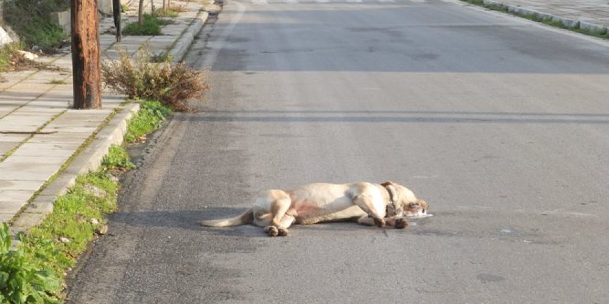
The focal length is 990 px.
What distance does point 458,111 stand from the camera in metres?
12.2

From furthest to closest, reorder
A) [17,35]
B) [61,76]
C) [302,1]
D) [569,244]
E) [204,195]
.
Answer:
[302,1] → [17,35] → [61,76] → [204,195] → [569,244]

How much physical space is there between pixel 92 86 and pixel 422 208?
18.0 feet

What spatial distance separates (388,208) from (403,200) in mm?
147

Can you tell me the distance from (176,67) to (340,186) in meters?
5.74

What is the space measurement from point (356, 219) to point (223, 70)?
956 centimetres

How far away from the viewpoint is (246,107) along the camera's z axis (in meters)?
12.8

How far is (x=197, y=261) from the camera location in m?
6.32

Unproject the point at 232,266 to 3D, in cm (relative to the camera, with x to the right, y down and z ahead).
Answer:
(-45, 72, 623)

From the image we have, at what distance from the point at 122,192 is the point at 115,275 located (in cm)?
223

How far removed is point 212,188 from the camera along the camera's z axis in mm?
8344

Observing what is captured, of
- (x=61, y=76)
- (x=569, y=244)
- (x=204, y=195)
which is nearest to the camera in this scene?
(x=569, y=244)

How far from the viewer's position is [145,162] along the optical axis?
9422 millimetres

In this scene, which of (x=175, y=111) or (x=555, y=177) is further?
(x=175, y=111)

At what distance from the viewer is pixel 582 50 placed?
19.2m

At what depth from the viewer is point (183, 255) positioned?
254 inches

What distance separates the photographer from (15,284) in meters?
5.11

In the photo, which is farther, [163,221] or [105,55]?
[105,55]

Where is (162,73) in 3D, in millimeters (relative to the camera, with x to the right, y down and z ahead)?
(-1781, -988, 12406)

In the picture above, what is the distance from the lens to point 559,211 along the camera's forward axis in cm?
753

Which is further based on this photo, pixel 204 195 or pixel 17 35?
pixel 17 35

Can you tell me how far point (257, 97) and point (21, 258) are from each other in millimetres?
8457

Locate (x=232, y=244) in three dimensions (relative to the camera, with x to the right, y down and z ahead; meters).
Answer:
(-0.48, 0.62, 6.70)
